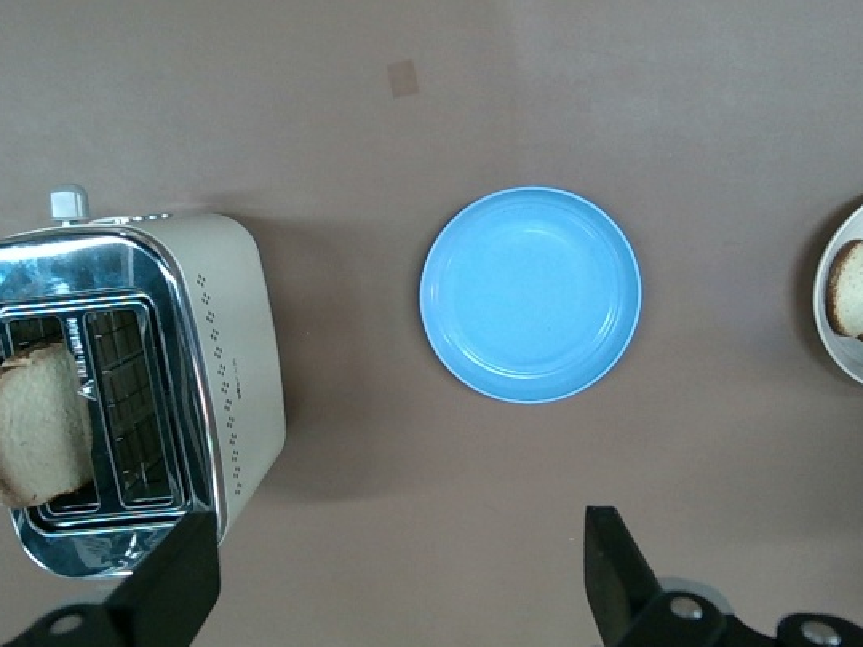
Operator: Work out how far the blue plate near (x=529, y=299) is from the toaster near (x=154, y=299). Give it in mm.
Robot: approx 318 millimetres
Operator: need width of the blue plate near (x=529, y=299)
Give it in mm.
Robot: Something like 198 millimetres.
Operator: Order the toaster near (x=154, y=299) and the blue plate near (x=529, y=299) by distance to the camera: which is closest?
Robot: The nearer one is the toaster.
